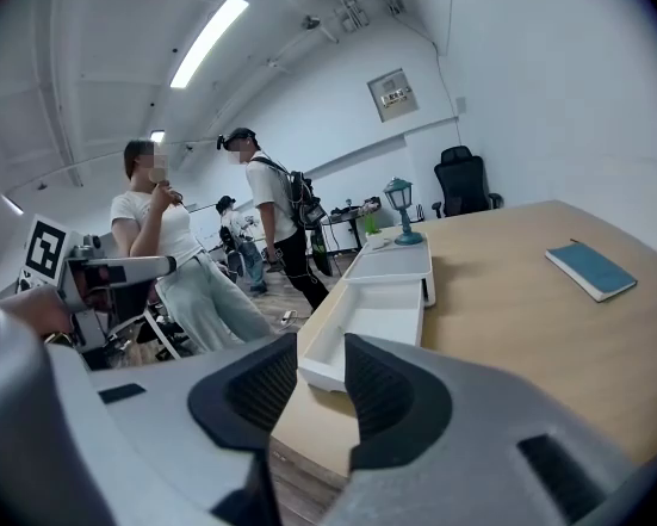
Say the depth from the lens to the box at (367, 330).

0.35 metres

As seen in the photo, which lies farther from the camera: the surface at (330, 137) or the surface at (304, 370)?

the surface at (330, 137)

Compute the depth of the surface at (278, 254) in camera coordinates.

1.18 metres

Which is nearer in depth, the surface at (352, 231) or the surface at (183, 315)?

the surface at (183, 315)

